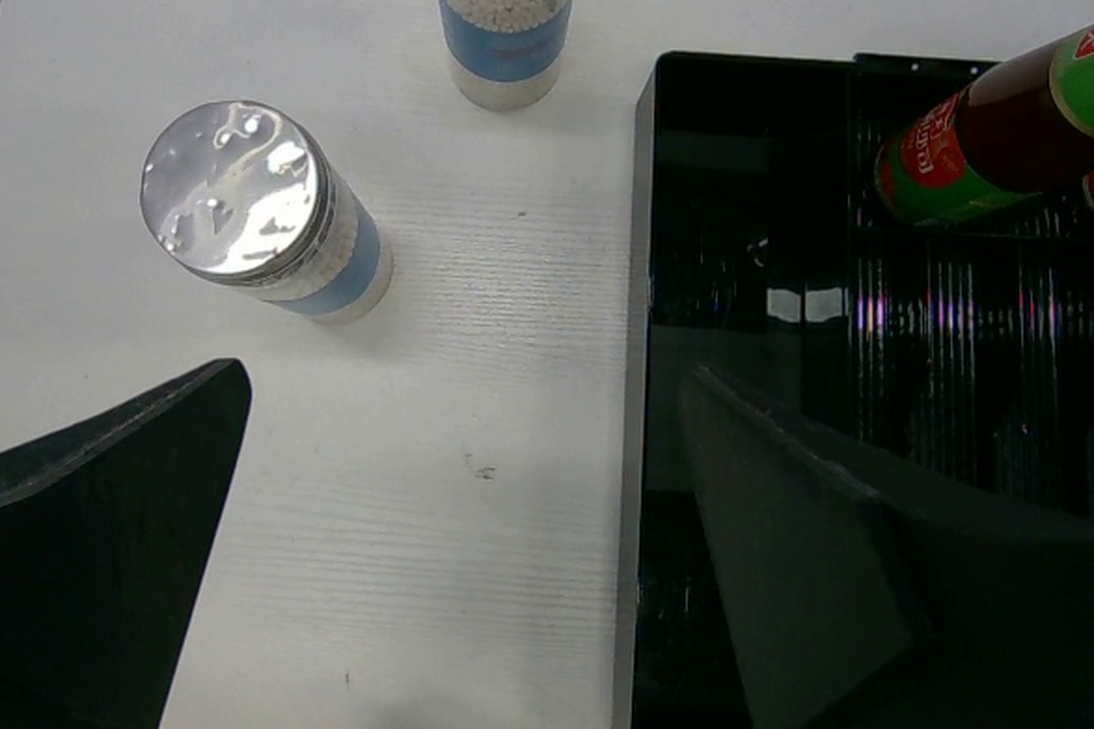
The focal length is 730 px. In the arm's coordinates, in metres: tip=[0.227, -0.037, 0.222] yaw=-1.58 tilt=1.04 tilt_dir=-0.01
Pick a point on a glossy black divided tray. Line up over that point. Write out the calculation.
Glossy black divided tray: at (796, 319)
Going straight down, the gripper lands at: (482, 393)
Gap right in the picture ≈ 0.156 m
Gap up in the picture ≈ 0.036 m
Picture right, in the arm's axes = (cos(yaw), sin(yaw)) = (cos(-1.58), sin(-1.58)) = (-0.009, -1.000)
Picture up, in the arm's axes = (-sin(yaw), cos(yaw)) = (1.000, -0.009)
Move = gap right × picture right + gap up × picture up = 0.156 × (-0.009, -1.000) + 0.036 × (1.000, -0.009) = (0.035, -0.156) m
Target = tip + move = (0.227, -0.037) + (0.035, -0.156) = (0.262, -0.193) m
Distance to move = √(0.035² + (-0.156)²) = 0.160 m
Already lined up (within 0.02 m)? 0.160 ≥ 0.02, so no
